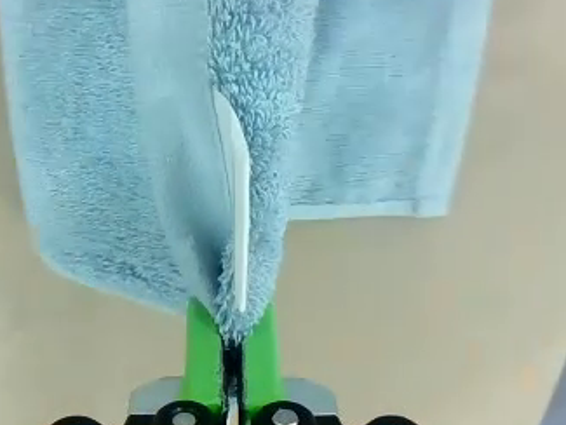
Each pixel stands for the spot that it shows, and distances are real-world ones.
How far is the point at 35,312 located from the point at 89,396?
56 millimetres

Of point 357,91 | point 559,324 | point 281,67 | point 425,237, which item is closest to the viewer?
point 281,67

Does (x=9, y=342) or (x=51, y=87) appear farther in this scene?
(x=9, y=342)

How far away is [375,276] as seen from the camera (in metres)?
0.288

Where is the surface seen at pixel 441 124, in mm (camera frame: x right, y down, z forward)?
(67, -36, 256)

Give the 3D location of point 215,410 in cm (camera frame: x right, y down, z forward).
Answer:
(-1.2, 3.7, 11.4)

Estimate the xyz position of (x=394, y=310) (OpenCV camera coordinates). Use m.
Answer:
(0.055, 0.048, 0.302)

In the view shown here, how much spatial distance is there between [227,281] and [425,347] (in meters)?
0.210

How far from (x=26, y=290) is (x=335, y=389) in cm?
16.3

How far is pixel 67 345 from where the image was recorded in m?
0.265

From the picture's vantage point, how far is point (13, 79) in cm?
18.5

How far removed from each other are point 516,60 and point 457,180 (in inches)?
2.33

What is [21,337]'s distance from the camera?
258 millimetres

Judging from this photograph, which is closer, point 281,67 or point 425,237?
point 281,67

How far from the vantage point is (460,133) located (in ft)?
0.854

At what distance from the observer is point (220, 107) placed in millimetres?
128

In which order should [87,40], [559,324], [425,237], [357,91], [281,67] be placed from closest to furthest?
[281,67]
[87,40]
[357,91]
[425,237]
[559,324]

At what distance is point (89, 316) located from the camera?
26.1cm

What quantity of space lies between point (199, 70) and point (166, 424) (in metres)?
0.070

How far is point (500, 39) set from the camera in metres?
0.246

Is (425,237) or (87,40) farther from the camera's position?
(425,237)

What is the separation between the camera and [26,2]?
17.1 centimetres
